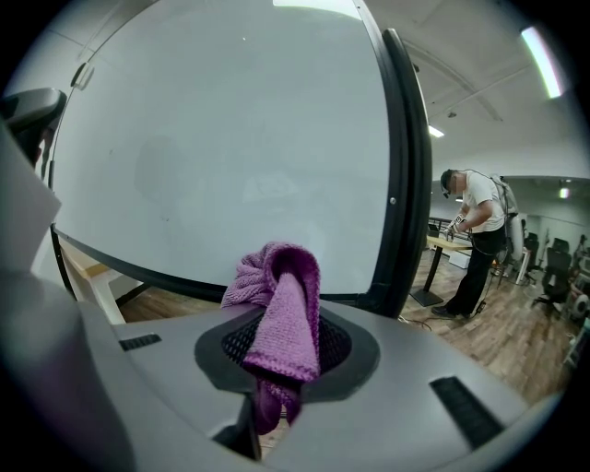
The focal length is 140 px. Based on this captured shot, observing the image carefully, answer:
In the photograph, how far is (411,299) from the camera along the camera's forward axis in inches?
47.66

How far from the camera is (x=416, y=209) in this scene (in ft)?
0.29
